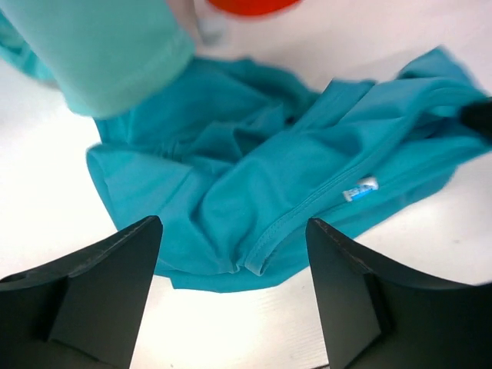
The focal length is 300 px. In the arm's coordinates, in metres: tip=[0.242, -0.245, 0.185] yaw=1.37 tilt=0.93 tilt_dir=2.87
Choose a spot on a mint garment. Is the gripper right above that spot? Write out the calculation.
Mint garment: pixel (236, 154)
Where the gripper would land: (226, 215)
Error right in the image ~ 0.009 m
Error up in the image ~ 0.052 m
Image right, in the arm's axes = (cos(yaw), sin(yaw)) = (cos(1.37), sin(1.37)) = (0.199, 0.980)
Image up, in the arm's axes = (-sin(yaw), cos(yaw)) = (-0.980, 0.199)
Move = error right * image right + error up * image up = 0.009 * (0.199, 0.980) + 0.052 * (-0.980, 0.199) = (-0.049, 0.019) m
Target = tip + move = (0.242, -0.245) + (-0.049, 0.019) = (0.193, -0.226) m
Length of the move = sqrt((-0.049)**2 + 0.019**2) = 0.053 m
Lined up (within 0.02 m)? 0.053 >= 0.02, so no
